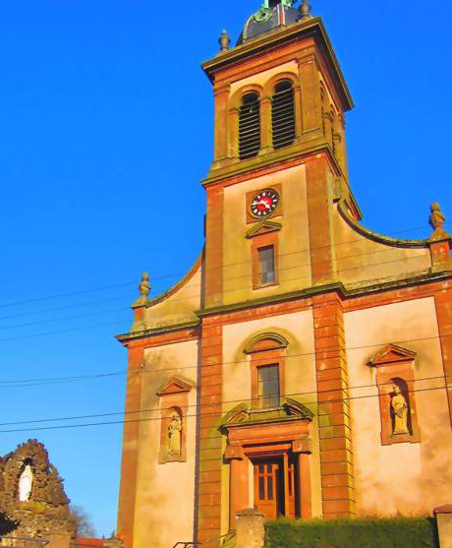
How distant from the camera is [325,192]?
23.0m

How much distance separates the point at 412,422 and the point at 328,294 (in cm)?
470

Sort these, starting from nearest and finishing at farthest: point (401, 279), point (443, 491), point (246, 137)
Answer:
point (443, 491) → point (401, 279) → point (246, 137)

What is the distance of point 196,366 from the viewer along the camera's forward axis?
2286 centimetres

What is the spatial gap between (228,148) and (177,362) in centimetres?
876

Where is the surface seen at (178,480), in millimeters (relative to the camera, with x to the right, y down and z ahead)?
(-1561, 6784, 21190)

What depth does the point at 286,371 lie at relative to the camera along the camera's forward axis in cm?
2069

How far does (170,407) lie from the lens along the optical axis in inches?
890

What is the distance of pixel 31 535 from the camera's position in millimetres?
24999

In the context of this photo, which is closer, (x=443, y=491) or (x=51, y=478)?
(x=443, y=491)

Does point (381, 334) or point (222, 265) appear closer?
point (381, 334)

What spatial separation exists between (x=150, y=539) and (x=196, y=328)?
7.33m

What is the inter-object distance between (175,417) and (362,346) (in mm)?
6810

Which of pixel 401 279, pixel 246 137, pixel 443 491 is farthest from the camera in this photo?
pixel 246 137

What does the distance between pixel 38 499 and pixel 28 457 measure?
5.66 ft

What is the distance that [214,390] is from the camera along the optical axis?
71.0 feet

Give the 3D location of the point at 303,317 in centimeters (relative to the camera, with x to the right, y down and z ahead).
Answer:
(248, 140, 2120)

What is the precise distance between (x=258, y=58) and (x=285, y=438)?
15532 mm

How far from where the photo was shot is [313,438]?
756 inches

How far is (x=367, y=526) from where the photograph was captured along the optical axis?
39.7 feet

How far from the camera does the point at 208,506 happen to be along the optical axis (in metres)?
19.9

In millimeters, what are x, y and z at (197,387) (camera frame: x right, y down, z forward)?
(-994, 3888, 22385)

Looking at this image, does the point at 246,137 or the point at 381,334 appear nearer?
the point at 381,334
